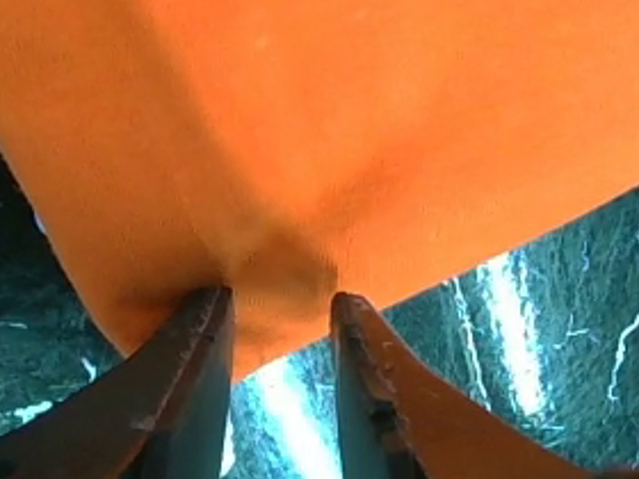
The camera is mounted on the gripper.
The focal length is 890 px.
Please compute the straight-line distance between the surface at 391,53 and the surface at 174,290. Roughly is fine. Answer: Approximately 5 cm.
Compute the norm of the vector from the surface at 279,160 to the surface at 140,158. Roughly is fine. Answer: Approximately 2 cm.
How far away from the viewer does the surface at 391,53 sit? Roughly is fine. Answer: Approximately 14 cm.
Depth of the surface at 302,117 from the viewer? Roughly is fine. Answer: Approximately 14 cm.
Depth to the surface at 106,302, please. Roughly is fine. Answer: Approximately 14 cm.
How far off is the surface at 290,39 from the surface at 106,302? Roughly is fine. Answer: Approximately 5 cm.
What's the camera depth reading for the surface at 290,39? Roughly is fine. Answer: Approximately 13 cm.
How far into the scene is the surface at 279,160, counting from the camera? Roughly is fine. Answer: Approximately 14 cm.
